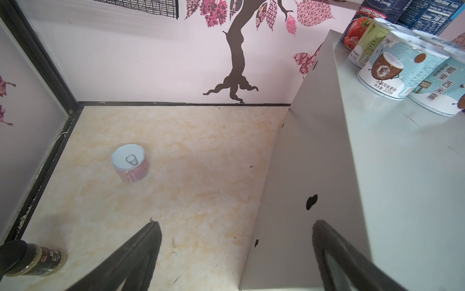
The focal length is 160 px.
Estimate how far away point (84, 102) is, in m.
0.581
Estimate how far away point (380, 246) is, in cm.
9.9
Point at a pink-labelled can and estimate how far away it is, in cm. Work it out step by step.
Location: (129, 162)
Opposite edges: (122, 146), (139, 179)
Size in the image = √((139 - 122)² + (179 - 146)²) = 37 px
Actual size ≈ 9.3 cm
Depth = focal length × actual size / size in the image = 160 × 9.3 / 37 = 40.2 cm
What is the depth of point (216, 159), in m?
0.533
